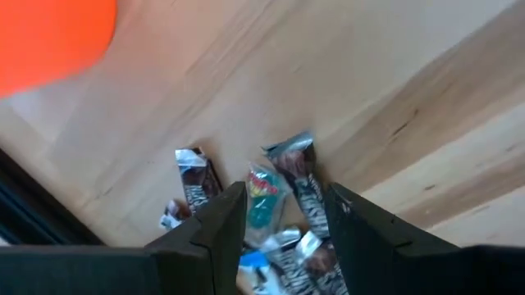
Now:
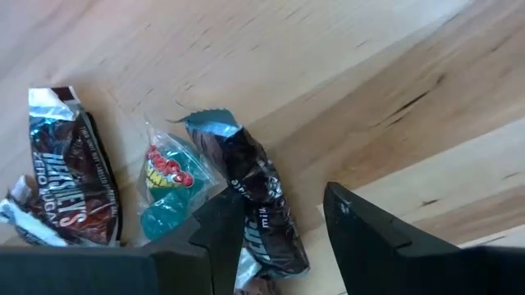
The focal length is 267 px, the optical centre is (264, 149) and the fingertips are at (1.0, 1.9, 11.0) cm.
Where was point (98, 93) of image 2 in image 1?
[214, 145]
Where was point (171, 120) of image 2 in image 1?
[258, 156]
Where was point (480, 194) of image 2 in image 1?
[462, 179]
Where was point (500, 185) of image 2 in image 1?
[473, 172]
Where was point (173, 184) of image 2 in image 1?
[266, 194]
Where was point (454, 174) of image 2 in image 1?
[440, 168]
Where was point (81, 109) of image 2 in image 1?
[205, 158]
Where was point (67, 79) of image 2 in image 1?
[196, 140]
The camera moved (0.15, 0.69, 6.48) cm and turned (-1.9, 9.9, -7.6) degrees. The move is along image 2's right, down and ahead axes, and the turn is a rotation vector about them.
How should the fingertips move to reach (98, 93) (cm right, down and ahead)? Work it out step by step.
Same point in image 1: (214, 145)
Lens distortion: small
Corrected for the turn = (214, 145) rotated by (1.9, -9.9, 7.6) degrees = (166, 126)
Parallax in x = 166 - 98 = 68 px
Pixels from centre = 166 - 264 = -98 px
Depth = (focal length × move right - pixels from centre × move ahead) / parallax = (267 × 0.15 - (-98) × 6.48) / 68 = (40.05 - (-635.04)) / 68 = 675.09 / 68 = 9.9 cm
Right of the camera = (x - centre x) × depth / focal length = (98 - 264) × 9.9 / 267 = -6.2 cm
Down from the camera = (y - centre y) × depth / focal length = (93 - 149) × 9.9 / 267 = -2.1 cm
From the fingertips = (right, down, depth) - fingertips = (-6.2, -2.1, 9.9) - (1.0, 1.9, 11.0) = (-7.2, -4.0, -1.1) cm
Would closing now pinch that exact spot? no
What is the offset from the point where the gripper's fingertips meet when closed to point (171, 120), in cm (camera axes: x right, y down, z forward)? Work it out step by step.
Same point in image 1: (258, 156)
Lens distortion: small
Corrected for the turn = (258, 156) rotated by (1.9, -9.9, 7.6) degrees = (211, 143)
Parallax in x = 211 - 171 = 40 px
Pixels from centre = 211 - 264 = -53 px
Depth = (focal length × move right - pixels from centre × move ahead) / parallax = (267 × 0.15 - (-53) × 6.48) / 40 = (40.05 - (-343.44)) / 40 = 383.49 / 40 = 9.6 cm
Right of the camera = (x - centre x) × depth / focal length = (171 - 264) × 9.6 / 267 = -3.3 cm
Down from the camera = (y - centre y) × depth / focal length = (120 - 149) × 9.6 / 267 = -1.0 cm
From the fingertips = (right, down, depth) - fingertips = (-3.3, -1.0, 9.6) - (1.0, 1.9, 11.0) = (-4.3, -2.9, -1.4) cm
Would closing now pinch that exact spot? no
